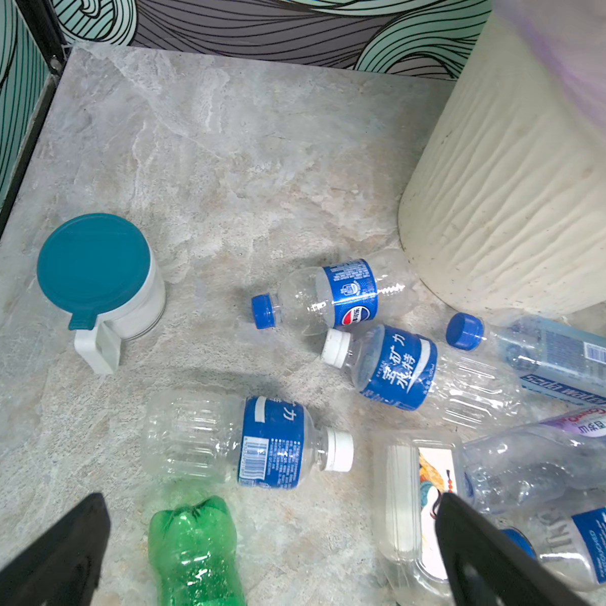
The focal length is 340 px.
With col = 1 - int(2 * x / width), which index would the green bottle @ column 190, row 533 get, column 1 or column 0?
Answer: Column 1
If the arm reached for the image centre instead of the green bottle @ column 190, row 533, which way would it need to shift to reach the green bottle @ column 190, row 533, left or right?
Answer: Left
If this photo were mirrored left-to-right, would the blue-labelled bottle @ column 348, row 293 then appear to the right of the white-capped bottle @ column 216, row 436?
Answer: No
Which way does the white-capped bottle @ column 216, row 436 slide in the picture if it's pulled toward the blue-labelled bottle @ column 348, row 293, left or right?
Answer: Right
